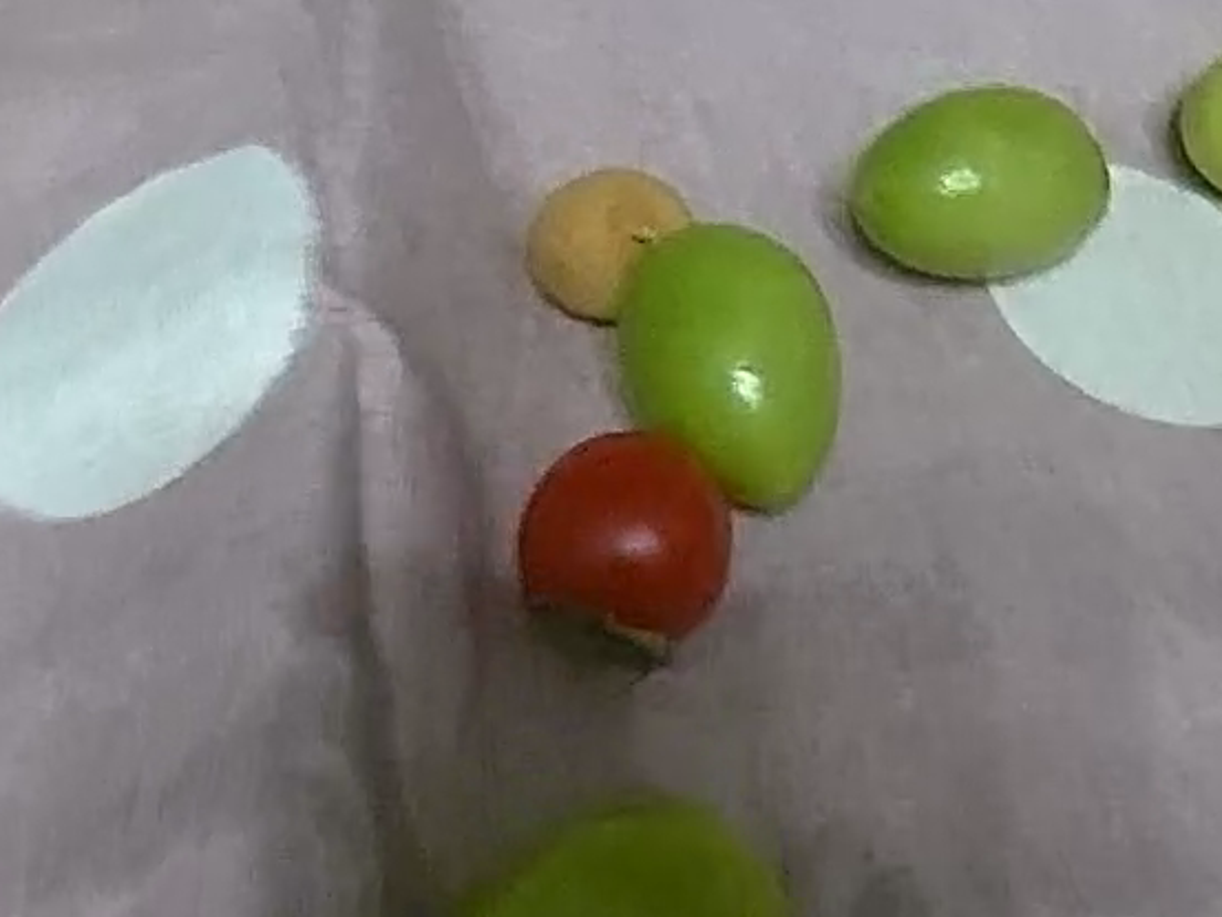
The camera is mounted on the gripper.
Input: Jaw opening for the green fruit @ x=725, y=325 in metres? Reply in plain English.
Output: It's about 0.033 m across.
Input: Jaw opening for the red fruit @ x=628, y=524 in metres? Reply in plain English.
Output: It's about 0.029 m across.
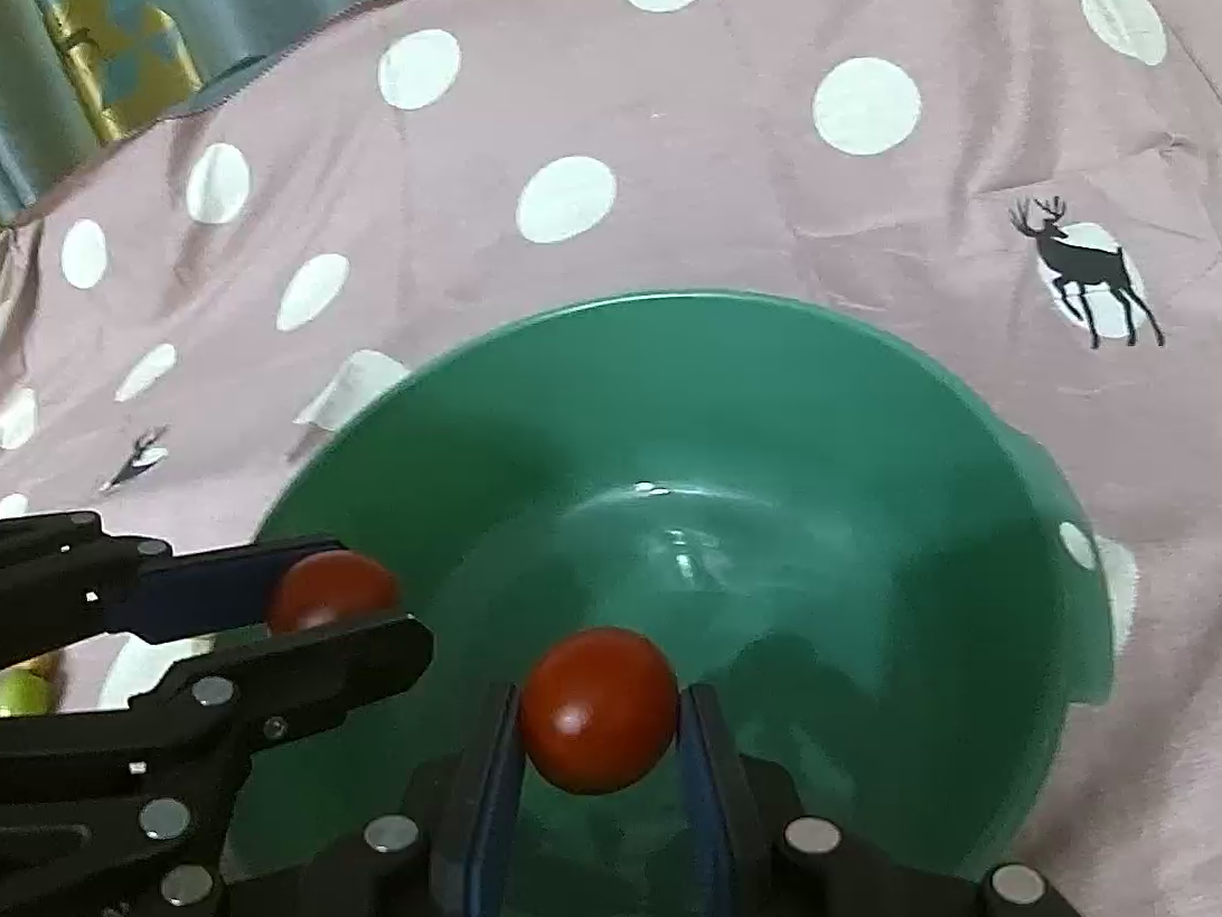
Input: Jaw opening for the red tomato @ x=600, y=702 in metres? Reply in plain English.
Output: It's about 0.027 m across.
